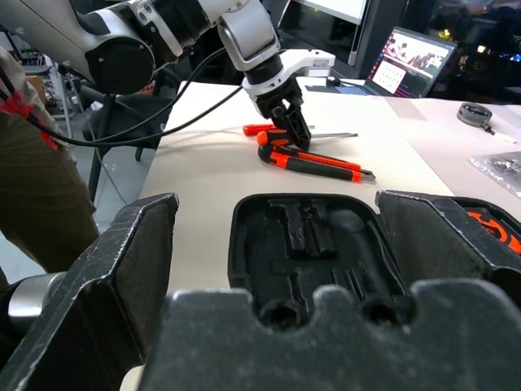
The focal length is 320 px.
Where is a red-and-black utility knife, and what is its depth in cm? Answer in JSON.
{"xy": [295, 160], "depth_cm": 40.0}
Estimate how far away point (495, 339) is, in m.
0.042
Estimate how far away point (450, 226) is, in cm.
6.6
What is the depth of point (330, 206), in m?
0.326
